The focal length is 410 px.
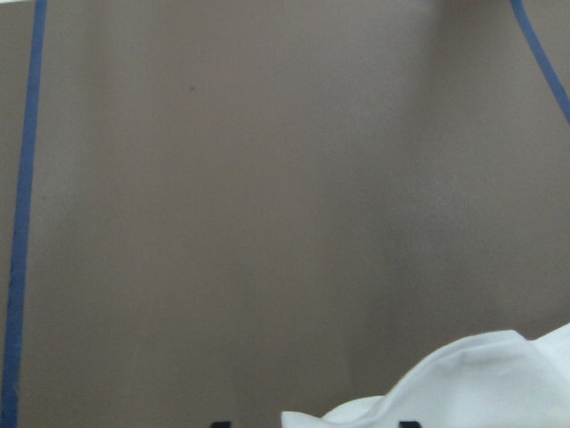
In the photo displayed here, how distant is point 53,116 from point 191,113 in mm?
102

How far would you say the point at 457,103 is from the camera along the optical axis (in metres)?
0.314

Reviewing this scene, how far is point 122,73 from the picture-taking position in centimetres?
32.4

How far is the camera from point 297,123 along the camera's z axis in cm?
30.7

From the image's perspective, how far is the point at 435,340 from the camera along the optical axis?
0.811 feet

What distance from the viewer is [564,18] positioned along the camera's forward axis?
1.143 feet

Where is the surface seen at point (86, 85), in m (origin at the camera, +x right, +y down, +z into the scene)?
(-0.153, -0.101, 0.319)

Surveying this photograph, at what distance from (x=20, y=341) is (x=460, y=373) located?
10.21 inches

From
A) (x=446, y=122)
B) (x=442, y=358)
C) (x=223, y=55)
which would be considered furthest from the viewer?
(x=223, y=55)

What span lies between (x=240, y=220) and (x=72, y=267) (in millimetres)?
111

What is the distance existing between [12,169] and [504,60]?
38.1 cm

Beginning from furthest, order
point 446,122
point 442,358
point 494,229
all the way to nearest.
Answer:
point 446,122, point 494,229, point 442,358

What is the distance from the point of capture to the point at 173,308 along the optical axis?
25.5 cm

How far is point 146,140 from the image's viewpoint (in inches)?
11.84

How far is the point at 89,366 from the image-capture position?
0.792 feet

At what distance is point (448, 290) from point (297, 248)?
0.098m

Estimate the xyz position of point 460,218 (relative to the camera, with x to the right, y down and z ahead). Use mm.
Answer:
(117, 2, 278)

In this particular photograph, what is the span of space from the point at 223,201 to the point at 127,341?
106mm

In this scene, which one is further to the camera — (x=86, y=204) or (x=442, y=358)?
(x=86, y=204)

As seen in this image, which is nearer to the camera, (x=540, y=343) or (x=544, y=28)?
(x=540, y=343)

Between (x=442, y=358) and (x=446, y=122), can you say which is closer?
(x=442, y=358)

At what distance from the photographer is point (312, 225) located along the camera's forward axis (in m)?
0.276

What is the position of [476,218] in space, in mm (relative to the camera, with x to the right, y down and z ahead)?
(128, 1, 278)
